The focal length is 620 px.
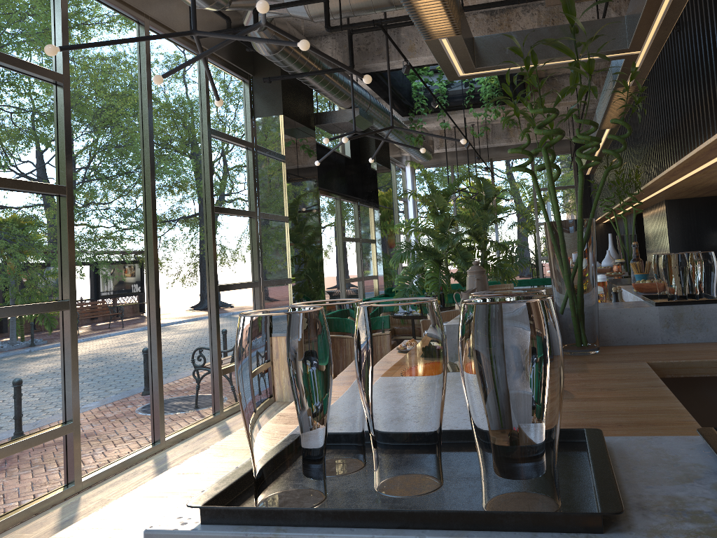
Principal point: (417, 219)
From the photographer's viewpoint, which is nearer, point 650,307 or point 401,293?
point 650,307

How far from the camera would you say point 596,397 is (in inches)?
66.4

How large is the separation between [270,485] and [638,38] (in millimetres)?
2446

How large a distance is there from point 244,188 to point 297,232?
80 centimetres

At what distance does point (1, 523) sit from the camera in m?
3.73

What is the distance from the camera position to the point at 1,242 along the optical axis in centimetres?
396

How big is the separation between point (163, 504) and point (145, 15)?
5.35m

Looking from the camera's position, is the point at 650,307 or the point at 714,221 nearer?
the point at 650,307

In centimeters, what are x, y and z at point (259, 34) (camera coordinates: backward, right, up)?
(-568, -145, 169)

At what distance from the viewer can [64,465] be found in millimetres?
4308

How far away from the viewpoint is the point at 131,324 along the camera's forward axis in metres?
5.10

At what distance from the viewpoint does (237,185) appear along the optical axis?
23.1 feet

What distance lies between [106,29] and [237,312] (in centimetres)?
314

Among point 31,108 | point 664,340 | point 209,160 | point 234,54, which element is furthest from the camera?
point 234,54

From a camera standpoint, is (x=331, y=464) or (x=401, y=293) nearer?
(x=331, y=464)

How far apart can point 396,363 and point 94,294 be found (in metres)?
4.75

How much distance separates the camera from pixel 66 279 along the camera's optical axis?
14.5 ft

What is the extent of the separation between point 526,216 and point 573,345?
12.6m

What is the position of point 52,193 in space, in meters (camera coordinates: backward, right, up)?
(-4.32, -2.54, 0.18)

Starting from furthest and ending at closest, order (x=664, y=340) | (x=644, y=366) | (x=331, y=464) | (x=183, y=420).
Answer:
(x=183, y=420)
(x=664, y=340)
(x=644, y=366)
(x=331, y=464)

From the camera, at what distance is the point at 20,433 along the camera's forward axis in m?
3.98

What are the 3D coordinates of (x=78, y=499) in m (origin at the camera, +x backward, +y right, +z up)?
(-4.21, -2.30, -1.90)

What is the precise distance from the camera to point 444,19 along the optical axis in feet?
7.36
